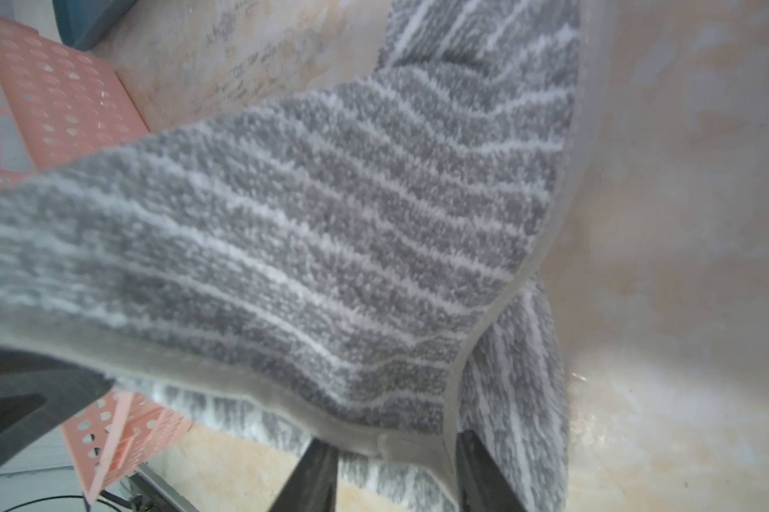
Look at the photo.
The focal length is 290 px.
Operator: From this vantage point, how far off is the fabric located at x=280, y=260?
Robot: 7.1 centimetres
Operator: vertical gripper-frame offset to the fabric located at x=280, y=260?
Robot: up by 5.7 centimetres
Operator: Operator question: is the fabric located at x=280, y=260 to the gripper's left in this view? Answer yes or no.
Robot: yes
